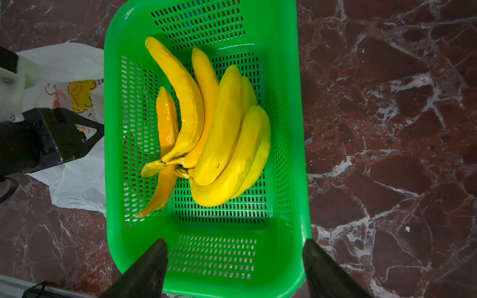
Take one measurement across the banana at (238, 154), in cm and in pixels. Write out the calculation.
Actual size ≈ 12.9 cm
Endpoints: (197, 203), (263, 126)
Size in pixels = sqrt((263 - 197)^2 + (203 - 126)^2) = 101 px
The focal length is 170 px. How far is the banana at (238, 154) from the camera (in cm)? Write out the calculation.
Distance = focal length * actual size / size in pixels = 170 * 12.9 / 101 = 21.7 cm
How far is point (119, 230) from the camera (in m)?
0.24
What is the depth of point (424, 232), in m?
0.23
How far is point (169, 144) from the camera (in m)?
0.29
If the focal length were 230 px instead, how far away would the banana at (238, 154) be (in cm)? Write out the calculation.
Distance = focal length * actual size / size in pixels = 230 * 12.9 / 101 = 29.4 cm
